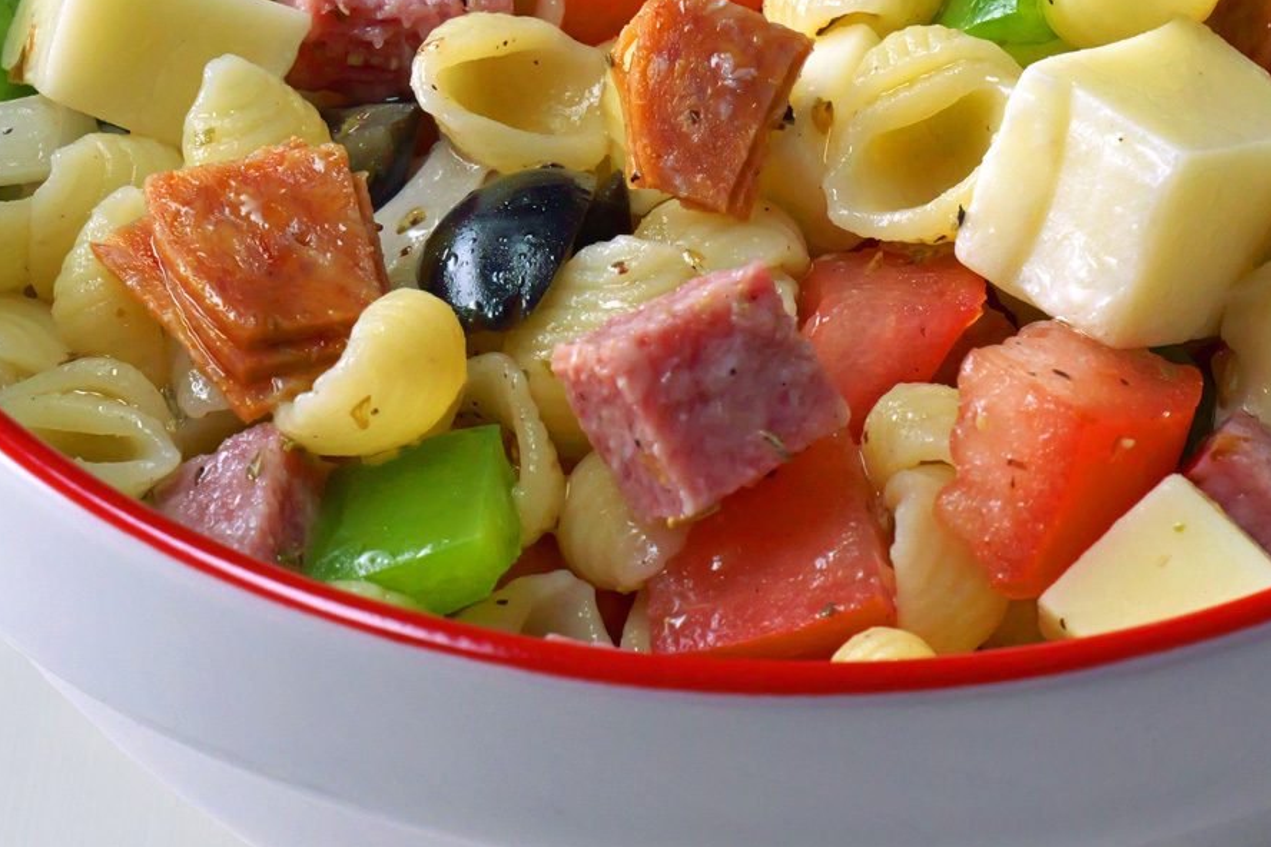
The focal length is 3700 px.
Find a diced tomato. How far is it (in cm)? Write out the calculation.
Pixel: (1059, 448)
Endpoints: (971, 548), (1141, 351)
Apparent span = √((1141 - 971)² + (548 - 351)²) = 260 px
Real span ≈ 1.8 cm
Depth = focal length × real span / apparent span = 3700 × 1.8 / 260 = 25.6 cm
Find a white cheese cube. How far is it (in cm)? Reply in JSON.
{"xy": [1141, 186], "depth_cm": 25.7}
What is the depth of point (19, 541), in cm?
24.0
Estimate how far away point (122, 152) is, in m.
0.284
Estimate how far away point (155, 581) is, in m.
0.234
